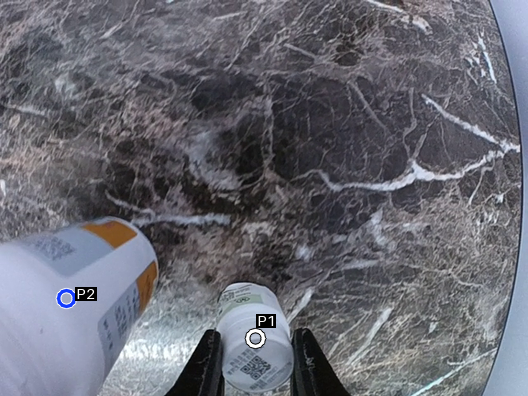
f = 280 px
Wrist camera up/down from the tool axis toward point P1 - up
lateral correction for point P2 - left
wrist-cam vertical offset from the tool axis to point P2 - 5 centimeters up
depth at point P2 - 5 centimeters
